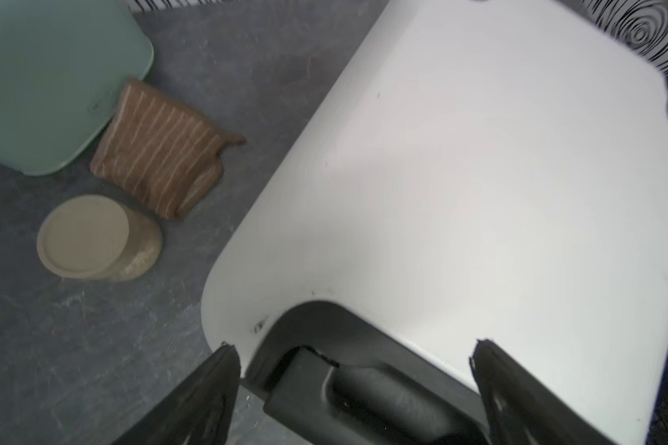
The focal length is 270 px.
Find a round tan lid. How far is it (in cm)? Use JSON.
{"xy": [82, 234], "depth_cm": 26.4}
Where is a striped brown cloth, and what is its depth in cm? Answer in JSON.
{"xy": [160, 151], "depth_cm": 34.3}
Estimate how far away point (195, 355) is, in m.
0.316
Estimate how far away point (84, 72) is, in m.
0.289
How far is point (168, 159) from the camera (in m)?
0.344
